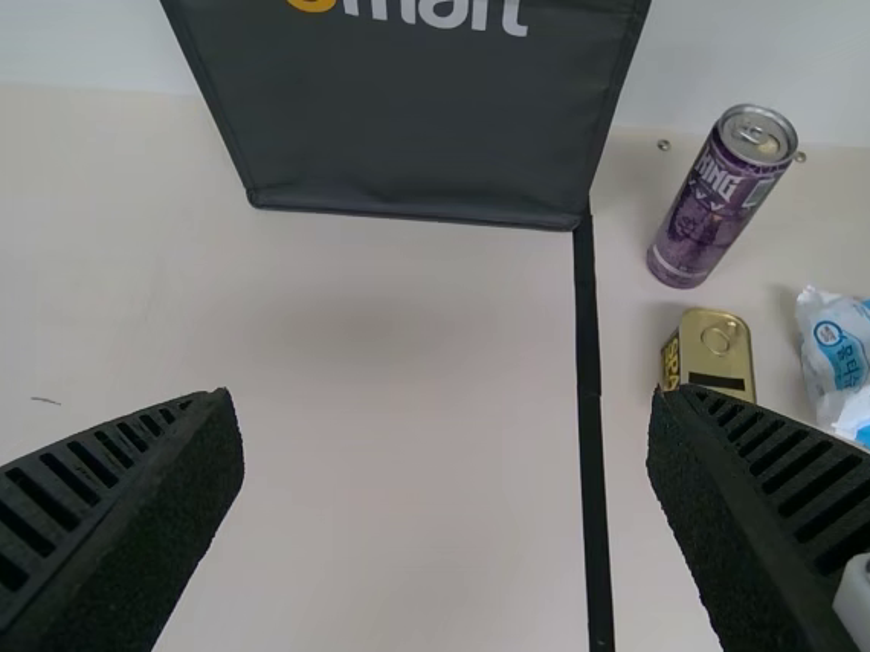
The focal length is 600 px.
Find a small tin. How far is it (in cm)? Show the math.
Pixel: (708, 350)
Endpoints: (663, 346), (751, 358)
Span in pixels = sqrt((751 - 663)**2 + (358 - 346)**2) = 89 px
Physical span ~ 6.4 cm
Distance from the camera = focal length * physical span / span in pixels = 600 * 6.4 / 89 = 43.1 cm
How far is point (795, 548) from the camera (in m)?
0.071
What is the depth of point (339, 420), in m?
0.449
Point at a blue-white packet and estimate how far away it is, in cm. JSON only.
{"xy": [869, 397], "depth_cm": 42.2}
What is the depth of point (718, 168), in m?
0.405
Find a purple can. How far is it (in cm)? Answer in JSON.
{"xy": [750, 148], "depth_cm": 39.3}
